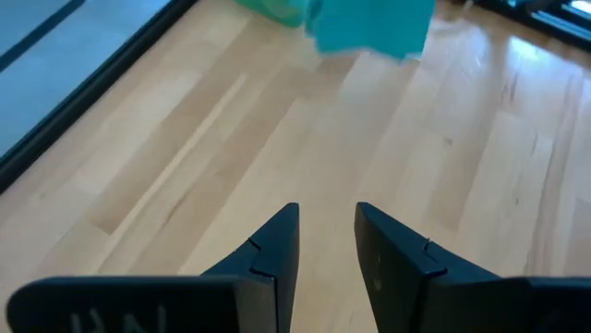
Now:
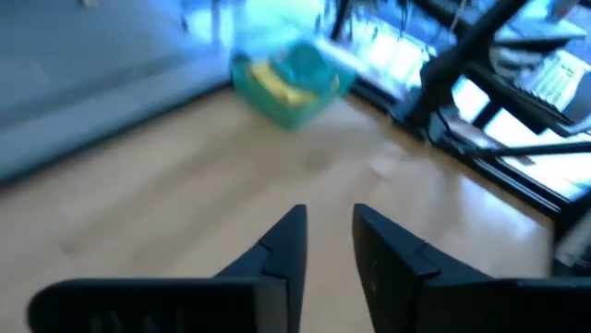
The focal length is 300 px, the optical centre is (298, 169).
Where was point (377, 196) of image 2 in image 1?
[415, 89]
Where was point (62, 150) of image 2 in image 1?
[49, 119]
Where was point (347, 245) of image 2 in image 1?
[392, 154]
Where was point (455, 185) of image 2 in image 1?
[505, 53]
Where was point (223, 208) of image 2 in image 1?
[247, 144]
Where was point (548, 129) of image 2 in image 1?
out of view
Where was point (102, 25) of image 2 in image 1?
out of view
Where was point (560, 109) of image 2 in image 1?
out of view
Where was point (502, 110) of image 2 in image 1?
out of view
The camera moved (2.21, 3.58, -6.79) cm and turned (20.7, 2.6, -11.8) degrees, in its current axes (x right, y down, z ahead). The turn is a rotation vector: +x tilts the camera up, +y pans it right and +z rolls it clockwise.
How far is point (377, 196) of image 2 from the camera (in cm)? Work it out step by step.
Match in image 1: (415, 89)
Lens distortion: small
With the camera's turn undone = (415, 89) rotated by (-20.7, -2.6, 11.8) degrees = (400, 222)
Shift in y = 222 - 196 = 26 px
Pixels from centre = 222 - 169 = 53 px
Depth = (focal length * move down - pixels from centre * move ahead) / shift = (300 * 3.58 - 53 * (-6.79)) / 26 = (1074 - (-359.87)) / 26 = 1433.87 / 26 = 55.1 cm
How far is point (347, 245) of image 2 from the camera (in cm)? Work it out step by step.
Match in image 1: (392, 154)
Lens distortion: small
With the camera's turn undone = (392, 154) rotated by (-20.7, -2.6, 11.8) degrees = (372, 284)
Shift in y = 284 - 245 = 39 px
Pixels from centre = 284 - 169 = 115 px
Depth = (focal length * move down - pixels from centre * move ahead) / shift = (300 * 3.58 - 115 * (-6.79)) / 39 = (1074 - (-780.85)) / 39 = 1854.85 / 39 = 47.6 cm
